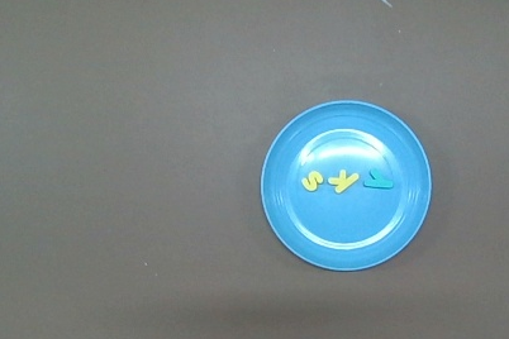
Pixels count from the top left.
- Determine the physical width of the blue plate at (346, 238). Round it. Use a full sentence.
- The width of the blue plate at (346, 238) is 0.20 meters.
